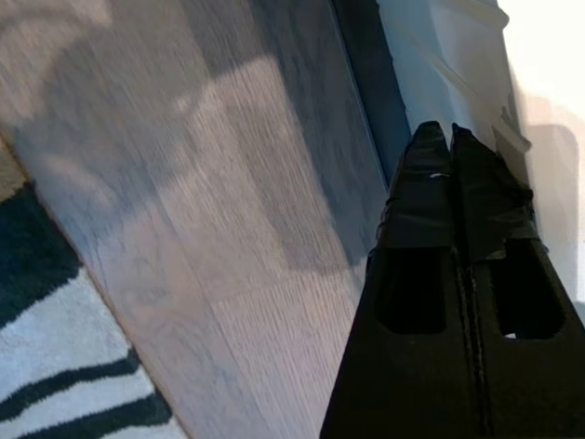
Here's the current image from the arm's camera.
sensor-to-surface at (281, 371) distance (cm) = 65.0
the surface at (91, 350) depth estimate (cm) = 61.5
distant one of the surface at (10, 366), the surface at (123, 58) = surface at (10, 366)
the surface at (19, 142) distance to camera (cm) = 52.2
